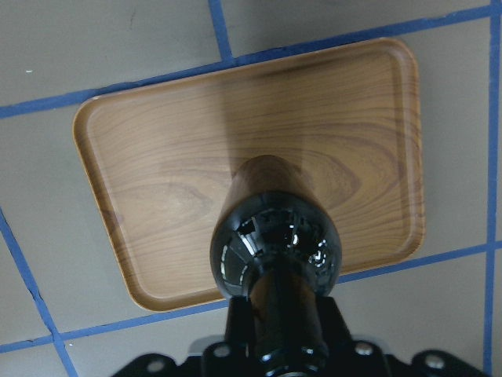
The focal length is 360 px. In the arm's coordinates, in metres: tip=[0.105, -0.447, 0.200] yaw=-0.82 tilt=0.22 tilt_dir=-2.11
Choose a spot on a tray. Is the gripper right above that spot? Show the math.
Tray: pixel (162, 147)
Going straight down, the gripper lands at: (252, 184)
Gap right in the image ≈ -0.083 m
Gap up in the image ≈ 0.039 m
Image right, in the arm's axes = (cos(yaw), sin(yaw)) = (cos(-0.82), sin(-0.82)) = (0.682, -0.731)
Image up, in the arm's axes = (-sin(yaw), cos(yaw)) = (0.731, 0.682)
Move = gap right × image right + gap up × image up = -0.083 × (0.682, -0.731) + 0.039 × (0.731, 0.682) = (-0.028, 0.087) m
Goal = tip + move = (0.105, -0.447) + (-0.028, 0.087) = (0.077, -0.360) m
Length of the move = √((-0.028)² + 0.087²) = 0.091 m
Lined up (within 0.02 m)? 0.091 ≥ 0.02, so no
